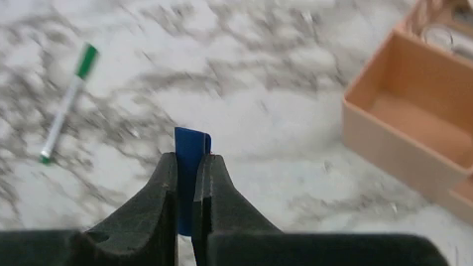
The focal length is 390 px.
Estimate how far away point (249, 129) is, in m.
0.356
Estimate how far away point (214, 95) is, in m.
0.380
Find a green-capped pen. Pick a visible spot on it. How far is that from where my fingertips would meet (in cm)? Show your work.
Where the fingertips would meet: pixel (193, 161), depth ~ 14.9 cm
Green-capped pen: pixel (88, 56), depth ~ 43.5 cm
Forward = object depth - fingertip depth = 43.5 - 14.9 = 28.6 cm
Right of the fingertips ~ -13.0 cm
Down from the fingertips ~ -8.2 cm
Straight-line distance = sqrt(forward**2 + right**2 + down**2) = sqrt(28.6**2 + (-13.0)**2 + (-8.2)**2) = 32.5 cm
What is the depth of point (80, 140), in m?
0.405
